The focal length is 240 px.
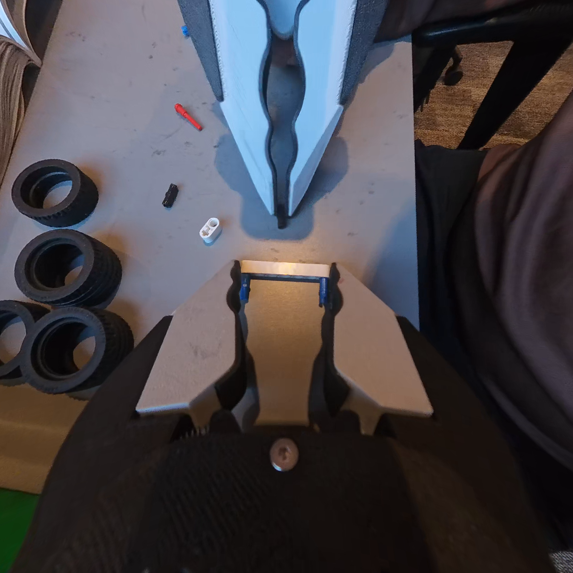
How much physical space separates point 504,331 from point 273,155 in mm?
220

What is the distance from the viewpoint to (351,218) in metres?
0.16

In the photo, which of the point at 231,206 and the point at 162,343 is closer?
the point at 162,343

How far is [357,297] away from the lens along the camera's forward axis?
0.333 feet

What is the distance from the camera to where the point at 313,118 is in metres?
0.12

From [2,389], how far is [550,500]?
41.3cm

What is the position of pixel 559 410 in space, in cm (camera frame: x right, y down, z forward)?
(19.2, 8.7, 16.9)

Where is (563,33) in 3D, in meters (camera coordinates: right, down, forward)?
(0.250, -0.228, 0.216)

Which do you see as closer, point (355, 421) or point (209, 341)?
point (355, 421)

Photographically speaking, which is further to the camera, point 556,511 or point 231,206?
point 556,511

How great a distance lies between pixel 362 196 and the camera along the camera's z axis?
0.17 meters

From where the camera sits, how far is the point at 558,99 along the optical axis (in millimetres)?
1060

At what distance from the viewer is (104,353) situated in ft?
0.39

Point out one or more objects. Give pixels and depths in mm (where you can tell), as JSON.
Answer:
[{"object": "blue pin", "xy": [245, 288]}, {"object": "white connector", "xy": [210, 230], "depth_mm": 151}, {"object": "red axle pin", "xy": [187, 115], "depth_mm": 176}, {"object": "grey table", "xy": [124, 124], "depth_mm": 179}, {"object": "white lego beam", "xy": [285, 268], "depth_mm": 147}]

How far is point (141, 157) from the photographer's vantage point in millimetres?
172

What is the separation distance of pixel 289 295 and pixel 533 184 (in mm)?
194

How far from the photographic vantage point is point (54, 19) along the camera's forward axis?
0.20m

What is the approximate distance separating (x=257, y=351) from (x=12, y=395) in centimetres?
13.8
